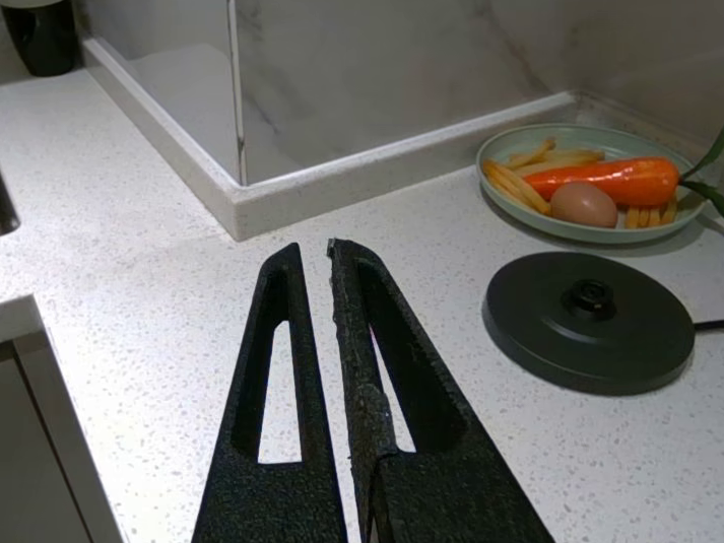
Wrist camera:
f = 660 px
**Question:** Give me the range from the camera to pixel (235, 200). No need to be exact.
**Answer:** 56 centimetres.

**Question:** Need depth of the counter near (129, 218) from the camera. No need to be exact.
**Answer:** 60 centimetres.

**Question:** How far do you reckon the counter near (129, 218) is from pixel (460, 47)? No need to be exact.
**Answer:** 35 centimetres.

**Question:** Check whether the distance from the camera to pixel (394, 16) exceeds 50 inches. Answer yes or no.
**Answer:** No.

